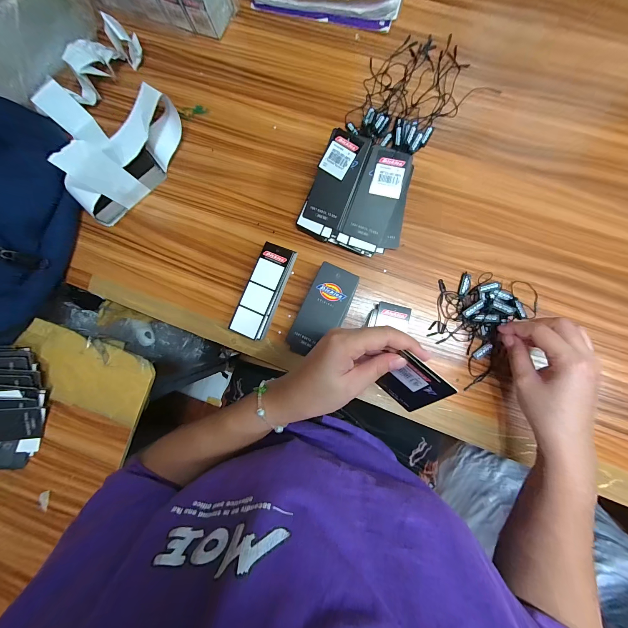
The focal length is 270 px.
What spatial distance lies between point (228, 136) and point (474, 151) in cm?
33.4

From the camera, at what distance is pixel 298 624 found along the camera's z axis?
0.15 meters

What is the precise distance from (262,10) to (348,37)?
5.23 inches

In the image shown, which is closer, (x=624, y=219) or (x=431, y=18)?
(x=624, y=219)

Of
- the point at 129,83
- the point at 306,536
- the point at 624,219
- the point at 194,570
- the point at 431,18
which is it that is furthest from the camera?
the point at 129,83

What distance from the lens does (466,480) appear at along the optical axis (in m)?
0.86

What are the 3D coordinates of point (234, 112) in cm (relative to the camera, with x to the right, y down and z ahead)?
(-11.3, -28.7, 38.1)

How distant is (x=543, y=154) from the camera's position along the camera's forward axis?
0.34 meters

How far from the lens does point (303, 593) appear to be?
0.16 m

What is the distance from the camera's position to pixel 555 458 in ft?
0.81

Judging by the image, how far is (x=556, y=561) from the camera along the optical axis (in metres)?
0.25

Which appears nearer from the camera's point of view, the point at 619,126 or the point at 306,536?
the point at 306,536

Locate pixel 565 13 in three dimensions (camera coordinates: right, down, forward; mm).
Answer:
(319, -382, 341)

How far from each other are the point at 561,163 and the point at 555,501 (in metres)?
0.39

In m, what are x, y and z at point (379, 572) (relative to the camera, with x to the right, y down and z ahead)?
(0.046, 0.182, 0.189)

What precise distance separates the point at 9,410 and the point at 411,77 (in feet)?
2.24

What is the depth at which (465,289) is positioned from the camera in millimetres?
334

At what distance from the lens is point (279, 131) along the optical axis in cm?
37.4

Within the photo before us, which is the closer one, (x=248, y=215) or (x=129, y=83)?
(x=248, y=215)

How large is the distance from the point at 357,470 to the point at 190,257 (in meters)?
0.34

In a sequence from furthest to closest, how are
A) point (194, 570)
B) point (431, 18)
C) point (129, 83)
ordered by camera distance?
point (129, 83) → point (431, 18) → point (194, 570)

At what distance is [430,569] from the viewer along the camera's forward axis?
0.19m

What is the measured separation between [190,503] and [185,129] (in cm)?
44.9
